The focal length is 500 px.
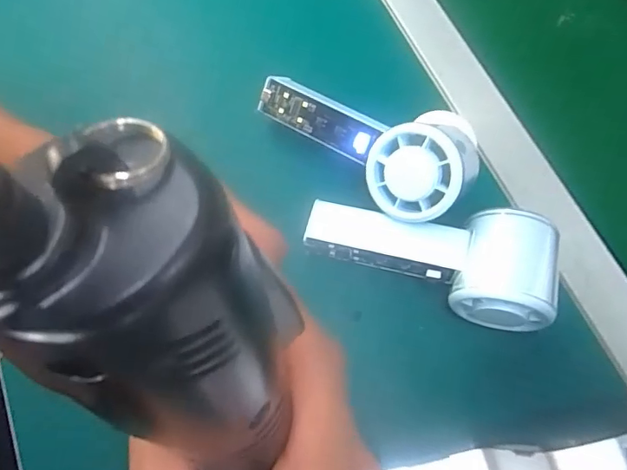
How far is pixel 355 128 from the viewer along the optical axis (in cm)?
32.5

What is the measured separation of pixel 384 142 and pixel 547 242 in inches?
4.27

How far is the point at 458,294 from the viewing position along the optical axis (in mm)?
291

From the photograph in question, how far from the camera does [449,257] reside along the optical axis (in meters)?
0.30

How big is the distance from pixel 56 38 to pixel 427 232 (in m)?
0.90

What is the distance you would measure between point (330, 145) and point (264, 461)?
0.735 ft

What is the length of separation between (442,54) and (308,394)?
0.32m

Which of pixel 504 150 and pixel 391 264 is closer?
pixel 391 264

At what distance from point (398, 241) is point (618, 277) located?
0.507ft

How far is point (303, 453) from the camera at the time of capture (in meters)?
0.15

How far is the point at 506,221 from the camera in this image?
0.965ft

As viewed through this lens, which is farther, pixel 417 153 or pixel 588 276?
pixel 588 276

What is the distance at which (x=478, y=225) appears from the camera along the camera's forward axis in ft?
0.99

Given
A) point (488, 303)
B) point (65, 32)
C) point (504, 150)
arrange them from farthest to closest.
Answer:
1. point (65, 32)
2. point (504, 150)
3. point (488, 303)

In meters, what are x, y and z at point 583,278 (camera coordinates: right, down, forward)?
(0.178, 0.029, 0.331)

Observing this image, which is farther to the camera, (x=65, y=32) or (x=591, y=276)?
(x=65, y=32)

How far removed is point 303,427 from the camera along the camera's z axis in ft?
0.50

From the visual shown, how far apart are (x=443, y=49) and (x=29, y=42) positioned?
841 millimetres

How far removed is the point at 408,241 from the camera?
0.31 meters

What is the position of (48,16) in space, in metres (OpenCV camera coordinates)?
(-0.486, -0.401, 0.913)

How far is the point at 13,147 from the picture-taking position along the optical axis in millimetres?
282

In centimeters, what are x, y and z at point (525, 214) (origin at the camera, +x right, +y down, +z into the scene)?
(12.2, -1.2, 28.8)

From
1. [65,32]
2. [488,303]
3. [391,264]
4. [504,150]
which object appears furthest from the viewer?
[65,32]
